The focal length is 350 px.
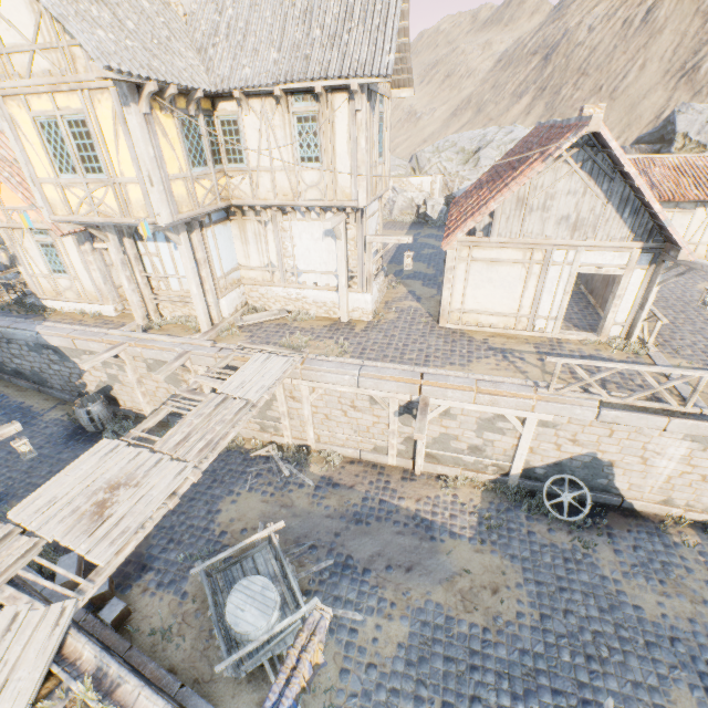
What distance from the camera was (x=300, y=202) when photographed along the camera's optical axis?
36.3 feet

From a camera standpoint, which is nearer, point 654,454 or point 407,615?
point 407,615

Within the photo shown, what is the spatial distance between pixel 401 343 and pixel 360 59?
7631 mm

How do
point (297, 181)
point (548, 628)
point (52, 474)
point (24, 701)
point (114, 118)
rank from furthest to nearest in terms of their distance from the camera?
point (52, 474) → point (297, 181) → point (114, 118) → point (548, 628) → point (24, 701)

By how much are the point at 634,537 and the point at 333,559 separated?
25.7 ft

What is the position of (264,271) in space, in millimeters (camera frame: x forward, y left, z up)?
(13391, 3369, 3118)

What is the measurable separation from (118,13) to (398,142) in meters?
75.3

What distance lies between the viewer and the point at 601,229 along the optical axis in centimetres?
966

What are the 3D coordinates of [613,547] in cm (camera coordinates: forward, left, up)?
(902, -661, -492)

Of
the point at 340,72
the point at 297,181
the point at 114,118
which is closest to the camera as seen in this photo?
the point at 114,118

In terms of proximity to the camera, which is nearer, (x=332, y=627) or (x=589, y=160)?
(x=332, y=627)

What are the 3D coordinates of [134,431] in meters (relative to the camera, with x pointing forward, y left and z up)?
(8.07, 5.01, -1.78)

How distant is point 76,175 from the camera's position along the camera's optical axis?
9156 mm

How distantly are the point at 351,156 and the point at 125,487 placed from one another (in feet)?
32.0

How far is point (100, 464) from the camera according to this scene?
7.20 m

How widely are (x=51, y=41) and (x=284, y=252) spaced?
7223 mm

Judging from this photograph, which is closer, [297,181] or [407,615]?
[407,615]

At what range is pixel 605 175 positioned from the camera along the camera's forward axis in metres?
9.05

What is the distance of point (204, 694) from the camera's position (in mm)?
6840

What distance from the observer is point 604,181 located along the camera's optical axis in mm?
9125

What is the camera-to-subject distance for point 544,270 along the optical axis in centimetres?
1066

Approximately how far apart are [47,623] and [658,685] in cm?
1056

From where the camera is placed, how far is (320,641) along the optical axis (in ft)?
16.6
